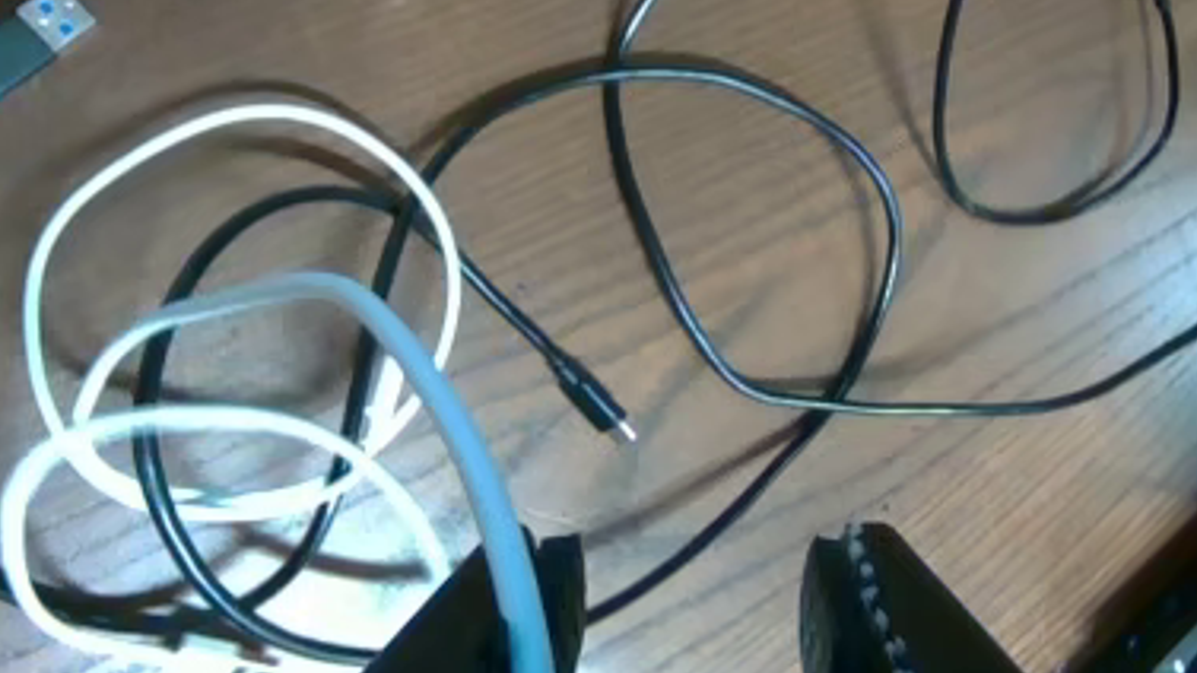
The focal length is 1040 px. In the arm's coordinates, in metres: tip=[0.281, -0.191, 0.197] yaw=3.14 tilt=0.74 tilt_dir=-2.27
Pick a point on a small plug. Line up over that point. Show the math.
Small plug: at (579, 385)
Going straight down, the gripper lands at: (299, 400)
Gap right in the picture ≈ 0.079 m
Gap up in the picture ≈ 0.002 m
Picture right, in the arm's axes = (cos(yaw), sin(yaw)) = (cos(3.14), sin(3.14)) = (-1.000, 0.002)
Picture up, in the arm's axes = (-sin(yaw), cos(yaw)) = (-0.002, -1.000)
Move = gap right × picture right + gap up × picture up = 0.079 × (-1.000, 0.002) + 0.002 × (-0.002, -1.000) = (-0.079, -0.002) m
Target = tip + move = (0.281, -0.191) + (-0.079, -0.002) = (0.202, -0.193) m
Distance to move = √((-0.079)² + (-0.002)²) = 0.079 m
Lined up to begin with (within 0.02 m)? 0.079 ≥ 0.02, so no
